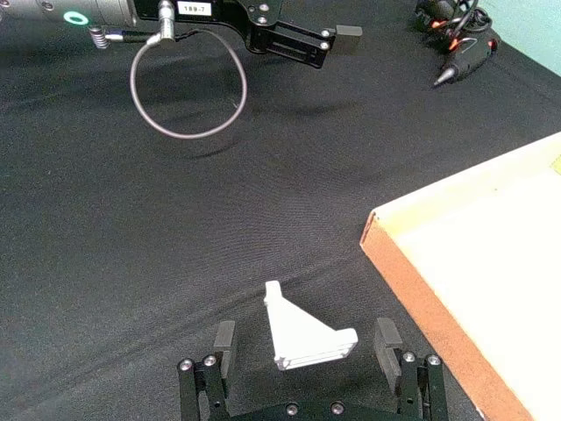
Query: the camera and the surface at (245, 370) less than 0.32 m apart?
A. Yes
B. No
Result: A. Yes
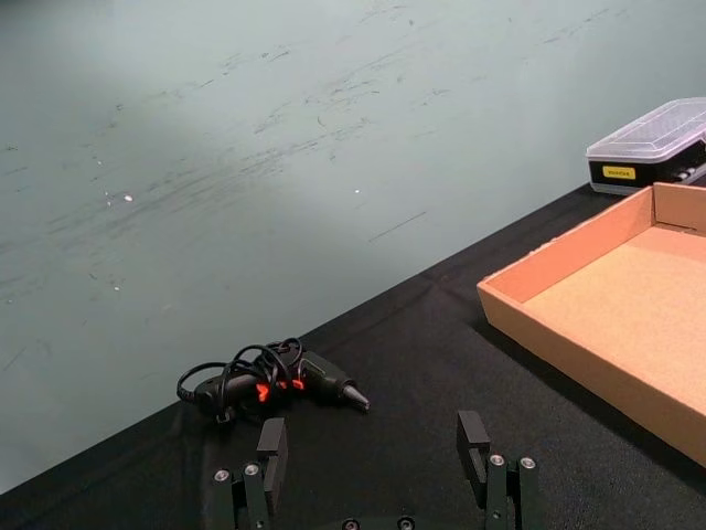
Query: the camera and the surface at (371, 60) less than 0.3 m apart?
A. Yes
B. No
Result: B. No
